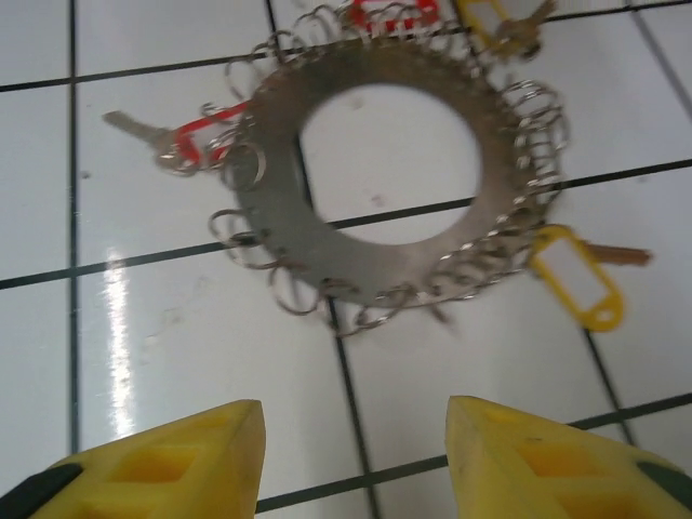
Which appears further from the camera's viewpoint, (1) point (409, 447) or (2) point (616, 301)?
(2) point (616, 301)

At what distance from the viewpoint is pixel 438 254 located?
0.181 m

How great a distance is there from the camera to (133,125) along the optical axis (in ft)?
0.644

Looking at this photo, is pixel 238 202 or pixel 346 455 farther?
pixel 238 202

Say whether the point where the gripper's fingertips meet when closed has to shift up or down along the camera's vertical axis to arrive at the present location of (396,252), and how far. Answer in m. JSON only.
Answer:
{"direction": "up", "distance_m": 0.039}

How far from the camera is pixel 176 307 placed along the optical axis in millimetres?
169

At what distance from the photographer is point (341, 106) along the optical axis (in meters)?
0.206

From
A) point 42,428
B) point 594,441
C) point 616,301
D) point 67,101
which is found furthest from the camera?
point 67,101

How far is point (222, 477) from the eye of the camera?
67mm

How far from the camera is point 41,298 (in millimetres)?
167

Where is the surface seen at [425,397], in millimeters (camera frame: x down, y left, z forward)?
(51, -30, 162)

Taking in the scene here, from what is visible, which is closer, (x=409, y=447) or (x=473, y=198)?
(x=409, y=447)

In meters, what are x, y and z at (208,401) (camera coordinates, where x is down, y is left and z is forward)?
(0.051, 0.051, 0.158)

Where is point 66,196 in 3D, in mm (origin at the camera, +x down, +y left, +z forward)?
(-29, 121, 183)

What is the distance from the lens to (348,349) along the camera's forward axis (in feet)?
0.544

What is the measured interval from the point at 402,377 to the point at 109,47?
21.2 centimetres

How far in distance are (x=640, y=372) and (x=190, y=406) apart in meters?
0.176

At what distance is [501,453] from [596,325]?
0.133 metres

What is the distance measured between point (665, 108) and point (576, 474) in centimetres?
22.4

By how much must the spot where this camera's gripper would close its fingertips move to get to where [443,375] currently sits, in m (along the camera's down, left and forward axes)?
(0.009, -0.036, 0.072)

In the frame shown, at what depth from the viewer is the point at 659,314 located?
0.178 meters

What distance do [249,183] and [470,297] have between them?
107 mm

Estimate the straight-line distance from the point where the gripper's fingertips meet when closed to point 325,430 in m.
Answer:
0.069

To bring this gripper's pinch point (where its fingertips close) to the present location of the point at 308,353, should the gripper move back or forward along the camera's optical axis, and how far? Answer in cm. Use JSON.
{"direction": "forward", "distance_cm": 7.2}

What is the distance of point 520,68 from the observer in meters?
0.219

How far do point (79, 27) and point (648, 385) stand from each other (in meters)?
0.309

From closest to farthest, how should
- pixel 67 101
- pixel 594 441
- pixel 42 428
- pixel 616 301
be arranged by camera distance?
pixel 594 441 → pixel 42 428 → pixel 616 301 → pixel 67 101
